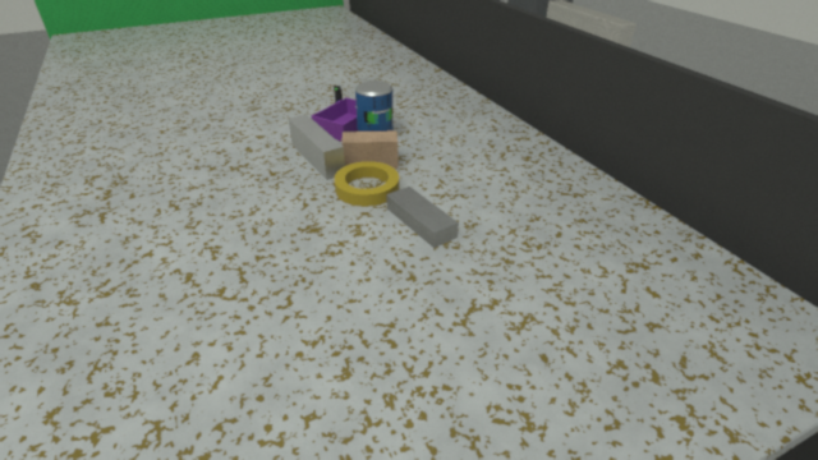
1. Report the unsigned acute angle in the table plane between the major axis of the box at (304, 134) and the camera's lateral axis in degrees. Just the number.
57
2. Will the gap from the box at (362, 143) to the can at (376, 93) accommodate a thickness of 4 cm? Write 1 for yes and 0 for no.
1
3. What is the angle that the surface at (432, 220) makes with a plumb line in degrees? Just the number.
89
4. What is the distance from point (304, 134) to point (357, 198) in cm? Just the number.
19
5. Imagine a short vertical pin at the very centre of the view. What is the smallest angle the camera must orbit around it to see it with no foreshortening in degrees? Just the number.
37
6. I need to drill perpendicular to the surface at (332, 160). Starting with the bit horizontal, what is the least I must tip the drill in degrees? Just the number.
0
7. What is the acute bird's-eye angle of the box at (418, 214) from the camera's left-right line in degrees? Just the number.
55
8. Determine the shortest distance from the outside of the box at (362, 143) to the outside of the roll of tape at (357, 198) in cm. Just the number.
1
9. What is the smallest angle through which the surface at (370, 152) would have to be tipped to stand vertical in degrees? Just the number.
0
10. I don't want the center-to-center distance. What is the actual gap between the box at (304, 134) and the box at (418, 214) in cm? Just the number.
14
